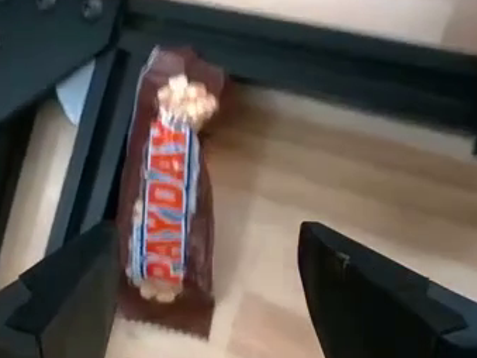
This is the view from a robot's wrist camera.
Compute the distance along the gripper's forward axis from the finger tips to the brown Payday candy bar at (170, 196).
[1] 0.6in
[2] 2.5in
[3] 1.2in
[3]
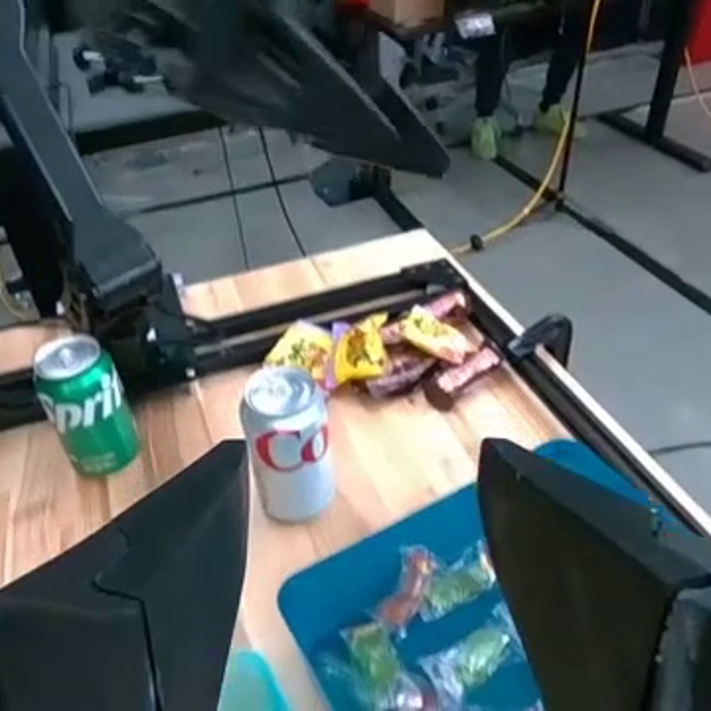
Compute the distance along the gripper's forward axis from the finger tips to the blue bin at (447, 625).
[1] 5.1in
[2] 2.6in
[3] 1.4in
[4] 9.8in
[4]
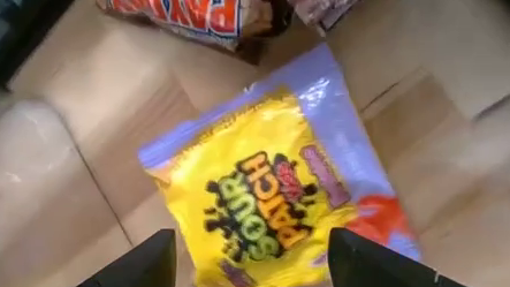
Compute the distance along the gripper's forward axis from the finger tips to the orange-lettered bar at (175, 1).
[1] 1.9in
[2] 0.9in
[1]
